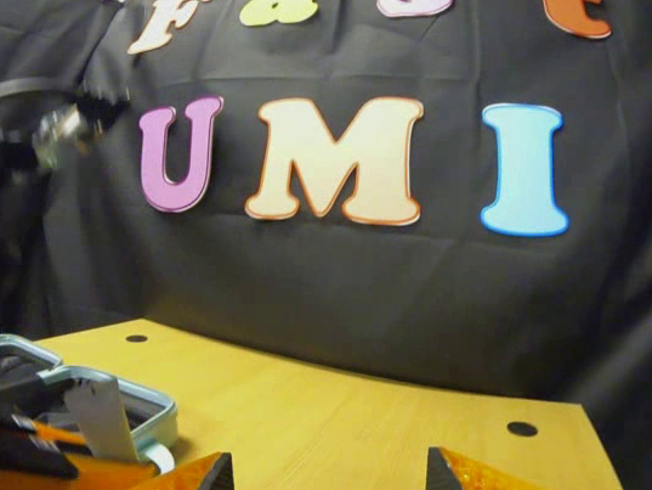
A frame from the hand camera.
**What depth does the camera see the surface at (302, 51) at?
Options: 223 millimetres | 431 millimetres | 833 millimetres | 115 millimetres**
833 millimetres

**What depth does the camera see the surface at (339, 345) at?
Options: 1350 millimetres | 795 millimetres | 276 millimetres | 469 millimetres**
795 millimetres

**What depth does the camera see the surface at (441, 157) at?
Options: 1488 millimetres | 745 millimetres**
745 millimetres

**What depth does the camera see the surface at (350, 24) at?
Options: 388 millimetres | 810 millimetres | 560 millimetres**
810 millimetres

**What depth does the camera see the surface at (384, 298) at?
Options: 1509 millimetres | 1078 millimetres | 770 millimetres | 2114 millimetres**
770 millimetres

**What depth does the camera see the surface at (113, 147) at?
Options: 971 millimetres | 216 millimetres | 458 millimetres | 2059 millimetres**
971 millimetres

